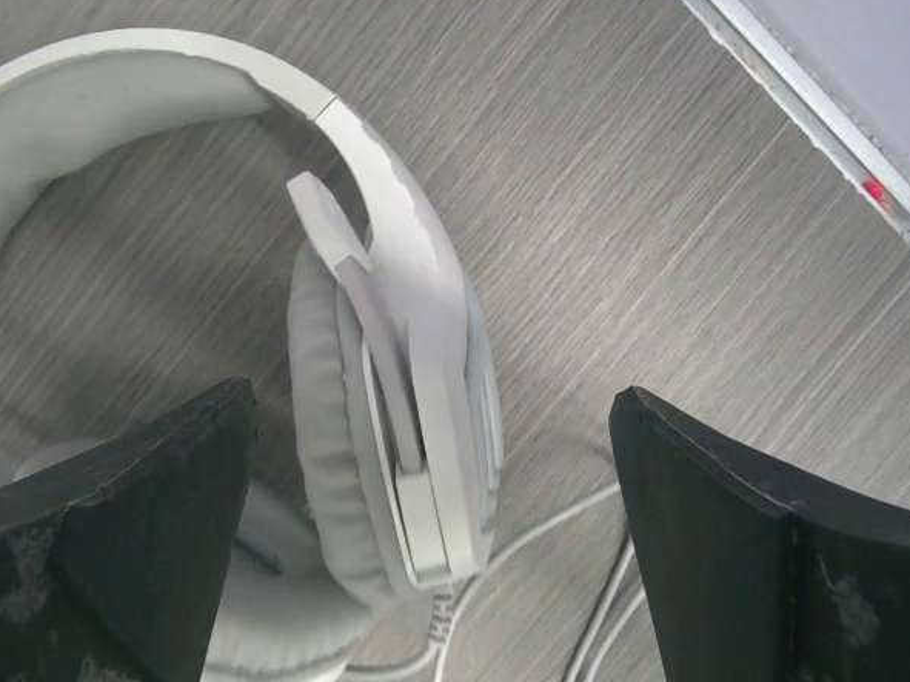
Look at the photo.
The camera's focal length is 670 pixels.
The sideways direction that takes the gripper away from the grey padded ear cup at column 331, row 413 is right.
The correct sideways move for the gripper to line up with the bulky white-grey headphones is to the left.
